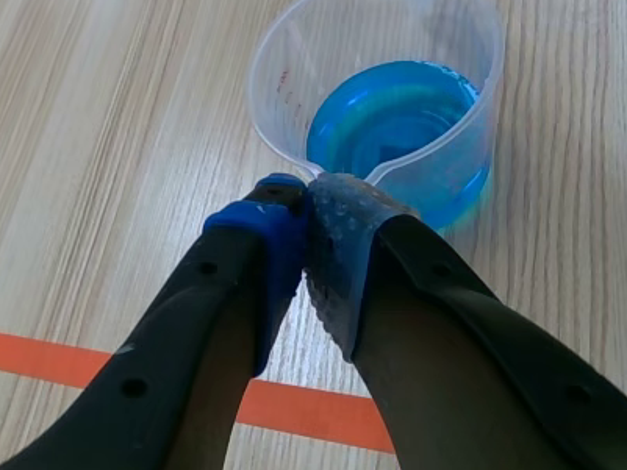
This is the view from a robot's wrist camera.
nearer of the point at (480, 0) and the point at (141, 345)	point at (141, 345)
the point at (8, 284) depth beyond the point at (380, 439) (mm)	94
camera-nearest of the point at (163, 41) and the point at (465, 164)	point at (465, 164)
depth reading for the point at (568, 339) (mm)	249
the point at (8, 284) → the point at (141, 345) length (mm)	317
